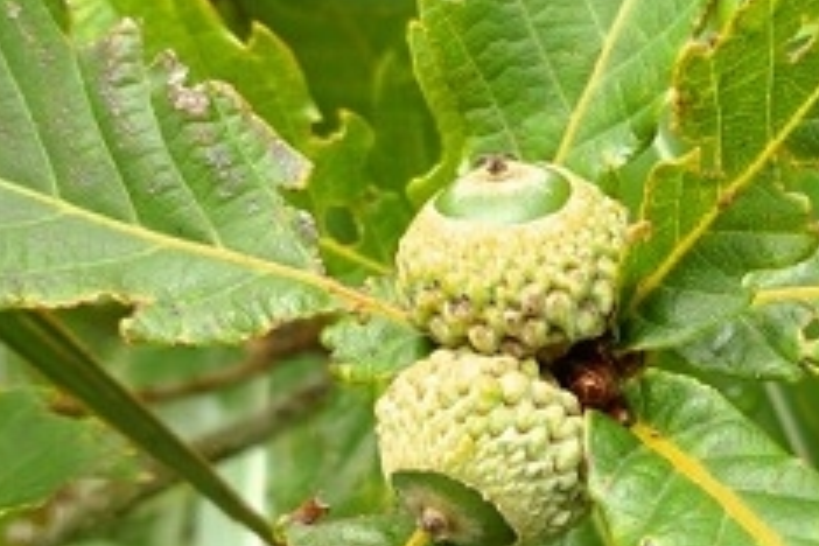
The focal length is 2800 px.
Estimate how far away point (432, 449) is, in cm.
22.8
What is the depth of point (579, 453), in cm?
23.2
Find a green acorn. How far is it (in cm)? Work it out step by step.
Pixel: (512, 260)
Opposite edges: (400, 278), (628, 232)
Apparent span = √((628 - 400)² + (278 - 232)²) = 233 px
Real span ≈ 1.9 cm
Distance from the camera = focal length · real span / apparent span = 2800 · 1.9 / 233 = 22.8 cm
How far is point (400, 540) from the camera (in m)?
0.233
